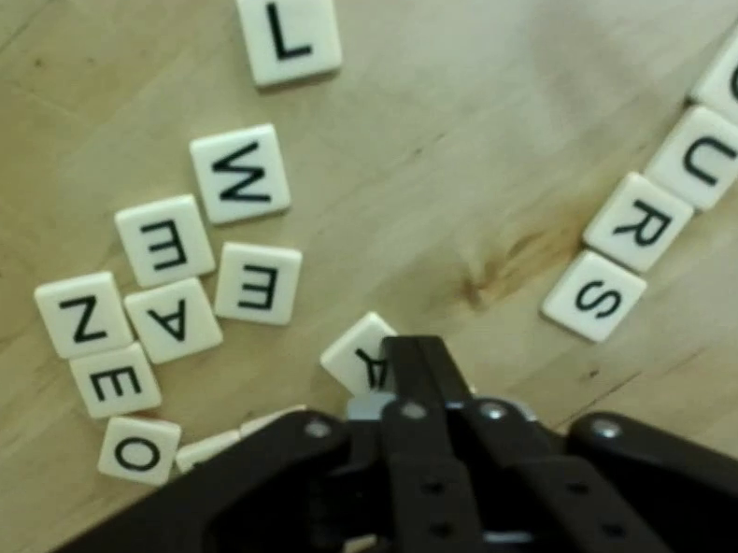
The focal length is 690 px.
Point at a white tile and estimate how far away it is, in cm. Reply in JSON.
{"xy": [286, 6], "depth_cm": 13.6}
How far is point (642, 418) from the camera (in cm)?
18.7
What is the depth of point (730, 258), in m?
0.169
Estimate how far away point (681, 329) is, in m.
0.176
